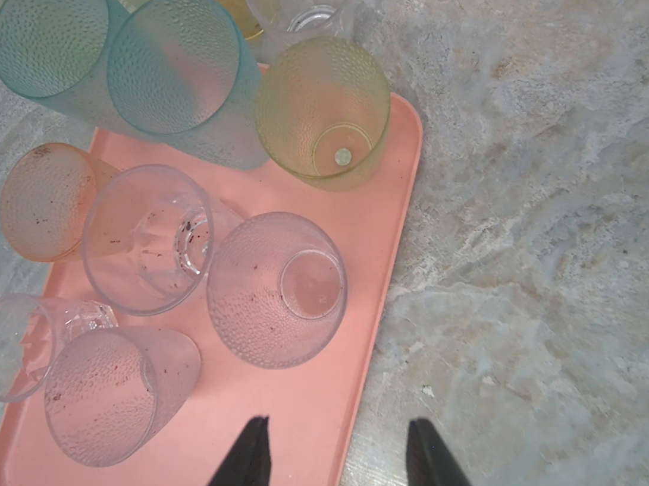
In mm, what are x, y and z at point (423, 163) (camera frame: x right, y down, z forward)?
(77, -59, 307)

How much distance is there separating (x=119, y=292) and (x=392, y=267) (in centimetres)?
18.4

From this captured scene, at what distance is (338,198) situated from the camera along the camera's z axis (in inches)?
12.32

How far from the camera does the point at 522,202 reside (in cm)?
29.2

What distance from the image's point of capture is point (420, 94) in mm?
311

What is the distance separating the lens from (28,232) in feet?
0.889

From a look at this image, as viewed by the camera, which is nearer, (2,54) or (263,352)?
(263,352)

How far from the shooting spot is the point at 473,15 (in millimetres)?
307

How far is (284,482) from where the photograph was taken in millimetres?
306

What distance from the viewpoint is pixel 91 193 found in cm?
26.3

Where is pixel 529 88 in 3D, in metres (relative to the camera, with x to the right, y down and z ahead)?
(0.158, -0.112, 0.296)

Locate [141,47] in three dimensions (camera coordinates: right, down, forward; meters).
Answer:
(-0.103, -0.104, 0.223)

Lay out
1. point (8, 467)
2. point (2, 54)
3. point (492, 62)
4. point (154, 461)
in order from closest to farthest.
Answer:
point (2, 54) < point (492, 62) < point (154, 461) < point (8, 467)

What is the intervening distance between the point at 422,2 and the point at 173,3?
0.199 meters

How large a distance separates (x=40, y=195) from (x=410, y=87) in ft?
0.898

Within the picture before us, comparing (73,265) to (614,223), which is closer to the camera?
(614,223)

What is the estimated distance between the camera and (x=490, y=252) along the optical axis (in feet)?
0.963

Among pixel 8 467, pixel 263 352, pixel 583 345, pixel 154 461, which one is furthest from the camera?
pixel 8 467

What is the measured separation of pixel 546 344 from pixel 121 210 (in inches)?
11.85

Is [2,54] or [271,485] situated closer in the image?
[2,54]

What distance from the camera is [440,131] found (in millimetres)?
306

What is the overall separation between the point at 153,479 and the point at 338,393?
0.511 ft

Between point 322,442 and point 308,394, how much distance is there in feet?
0.107
